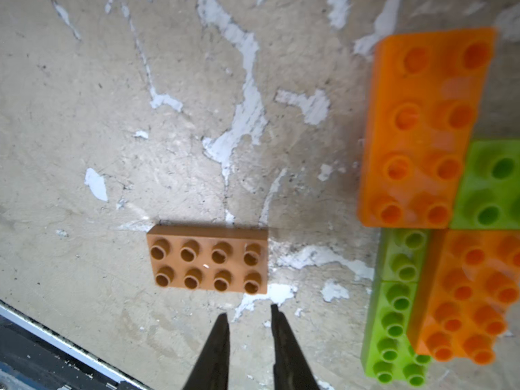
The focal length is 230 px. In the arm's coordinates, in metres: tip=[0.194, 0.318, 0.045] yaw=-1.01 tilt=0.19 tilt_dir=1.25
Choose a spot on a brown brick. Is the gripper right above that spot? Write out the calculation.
Brown brick: pixel (208, 262)
Going straight down, the gripper lands at: (256, 283)
Offset right in the picture: about -0.026 m
Offset up in the picture: about 0.009 m
Picture right, in the arm's axes = (cos(yaw), sin(yaw)) = (cos(-1.01), sin(-1.01)) = (0.532, -0.847)
Picture up, in the arm's axes = (-sin(yaw), cos(yaw)) = (0.847, 0.532)
Move = offset right * picture right + offset up * picture up = -0.026 * (0.532, -0.847) + 0.009 * (0.847, 0.532) = (-0.006, 0.027) m
Goal = tip + move = (0.194, 0.318) + (-0.006, 0.027) = (0.188, 0.345) m
Distance to move = sqrt((-0.006)^2 + 0.027^2) = 0.028 m
Lined up (within 0.02 m)? 0.028 >= 0.02, so no
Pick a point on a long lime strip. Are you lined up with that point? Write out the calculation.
Long lime strip: pixel (394, 310)
Going straight down, the gripper lands at: (256, 283)
Offset right in the picture: about 0.068 m
Offset up in the picture: about -0.006 m
Picture right, in the arm's axes = (cos(yaw), sin(yaw)) = (cos(-1.01), sin(-1.01)) = (0.532, -0.847)
Picture up, in the arm's axes = (-sin(yaw), cos(yaw)) = (0.847, 0.532)
Move = offset right * picture right + offset up * picture up = 0.068 * (0.532, -0.847) + (-0.006) * (0.847, 0.532) = (0.031, -0.061) m
Goal = tip + move = (0.194, 0.318) + (0.031, -0.061) = (0.225, 0.257) m
Distance to move = sqrt(0.031^2 + (-0.061)^2) = 0.068 m
Lined up (within 0.02 m)? 0.068 >= 0.02, so no
